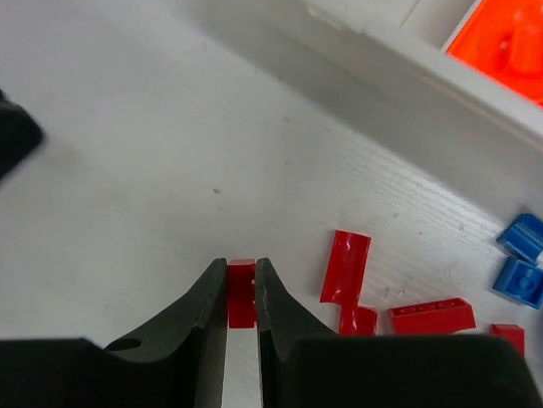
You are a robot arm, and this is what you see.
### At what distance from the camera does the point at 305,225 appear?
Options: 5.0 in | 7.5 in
7.5 in

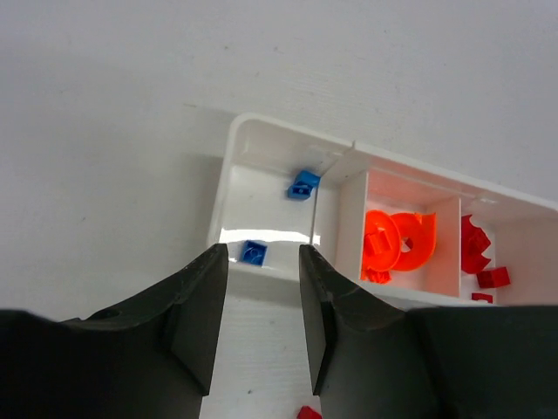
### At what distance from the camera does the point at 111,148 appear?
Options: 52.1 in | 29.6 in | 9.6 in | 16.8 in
9.6 in

